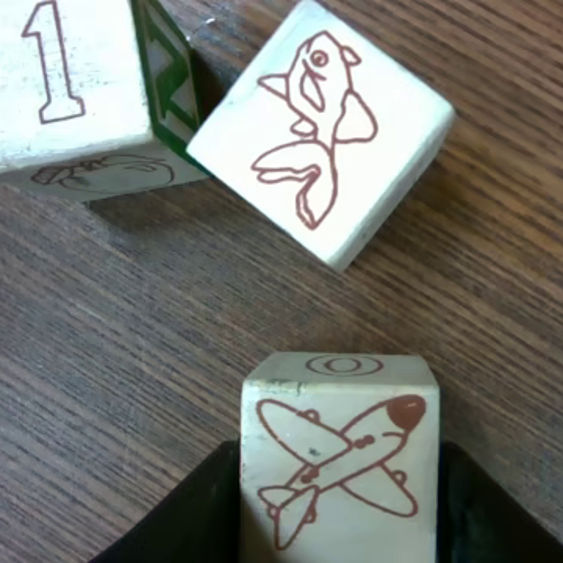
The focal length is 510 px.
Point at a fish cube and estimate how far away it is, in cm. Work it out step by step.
Location: (322, 133)
Edge pixels: (261, 212), (386, 55)
Size in pixels = √((386 - 261)² + (212 - 55)²) = 201 px
Real size ≈ 3.0 cm
Distance = focal length × real size / size in pixels = 510 × 3.0 / 201 = 7.6 cm
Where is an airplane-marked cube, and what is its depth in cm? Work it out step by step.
Location: (340, 408)
Edge pixels: (241, 458), (437, 458)
Size in pixels = 437 - 241 = 196 px
Real size ≈ 3.0 cm
Distance = focal length × real size / size in pixels = 510 × 3.0 / 196 = 7.8 cm
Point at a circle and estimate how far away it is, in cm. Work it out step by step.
Location: (340, 366)
Edge pixels: (307, 365), (382, 365)
Size in pixels = 382 - 307 = 75 px
Real size ≈ 1.4 cm
Distance = focal length × real size / size in pixels = 510 × 1.4 / 75 = 9.5 cm
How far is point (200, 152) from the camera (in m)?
0.077
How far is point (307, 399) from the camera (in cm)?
7.8
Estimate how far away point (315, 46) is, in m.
0.076
